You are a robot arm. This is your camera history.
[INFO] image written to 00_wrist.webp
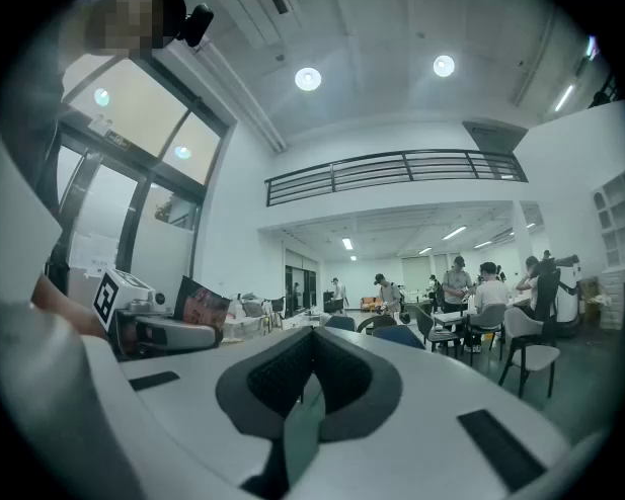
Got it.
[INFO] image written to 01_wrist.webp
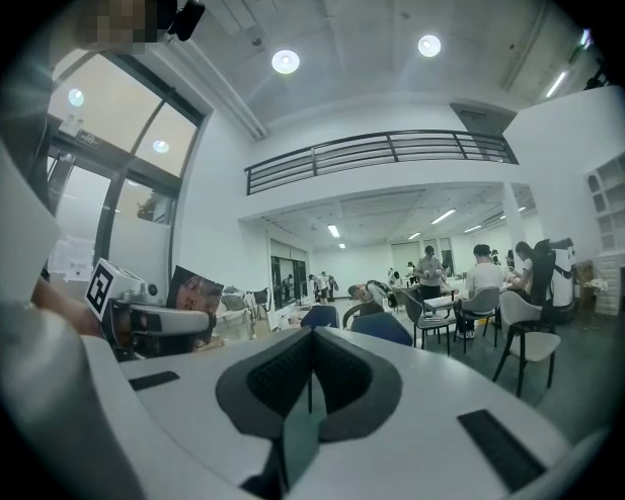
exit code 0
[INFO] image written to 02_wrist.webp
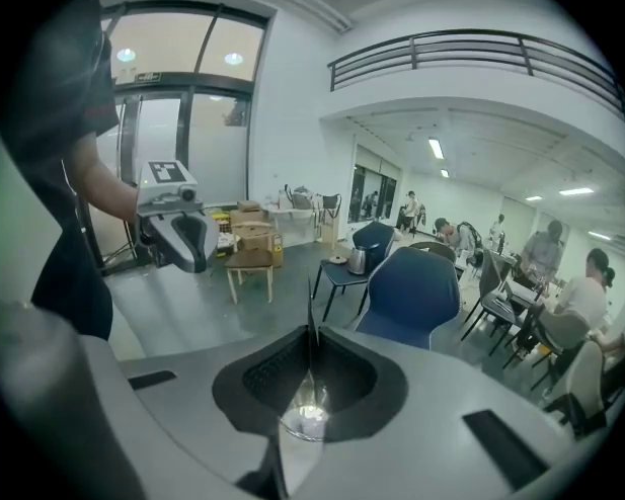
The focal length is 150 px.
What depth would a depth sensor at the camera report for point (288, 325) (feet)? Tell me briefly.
Estimated at 4.3 feet.
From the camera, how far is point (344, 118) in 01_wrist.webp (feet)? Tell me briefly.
Depth: 10.3 feet.
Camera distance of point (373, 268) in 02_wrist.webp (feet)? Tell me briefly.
Roughly 4.0 feet from the viewpoint.
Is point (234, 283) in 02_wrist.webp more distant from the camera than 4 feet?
Yep
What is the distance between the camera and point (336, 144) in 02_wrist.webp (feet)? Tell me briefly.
Somewhere near 10.0 feet.
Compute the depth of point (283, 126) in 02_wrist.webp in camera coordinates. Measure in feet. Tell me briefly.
It's roughly 7.3 feet from the lens.
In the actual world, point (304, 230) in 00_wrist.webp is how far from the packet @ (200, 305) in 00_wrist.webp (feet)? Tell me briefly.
Looks like 14.5 feet.
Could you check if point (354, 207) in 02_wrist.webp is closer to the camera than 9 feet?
Nope
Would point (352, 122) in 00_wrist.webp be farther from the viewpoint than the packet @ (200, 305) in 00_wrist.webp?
Yep
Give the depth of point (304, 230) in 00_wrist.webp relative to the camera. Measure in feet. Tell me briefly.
14.8 feet or so.
